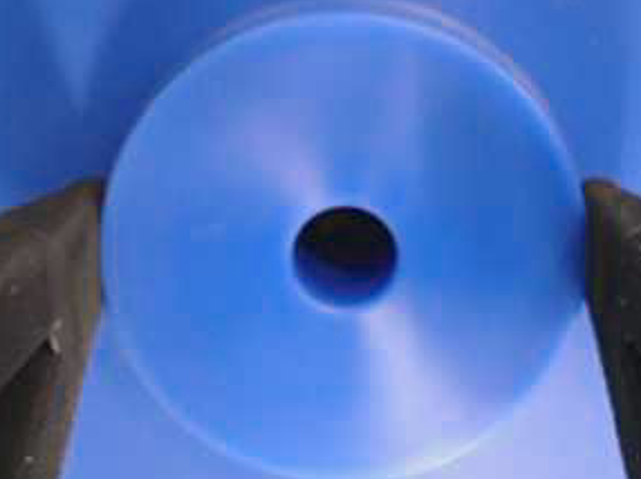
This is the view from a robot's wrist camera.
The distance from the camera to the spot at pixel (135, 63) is 0.158 metres.
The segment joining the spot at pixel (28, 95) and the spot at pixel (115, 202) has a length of 0.017 metres.
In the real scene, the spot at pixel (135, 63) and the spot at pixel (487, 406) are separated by 0.055 metres, point to point.
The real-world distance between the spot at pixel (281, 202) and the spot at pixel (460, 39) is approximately 0.026 metres.
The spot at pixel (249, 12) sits 0.156 metres from the camera.
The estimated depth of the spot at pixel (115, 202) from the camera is 0.154 metres.
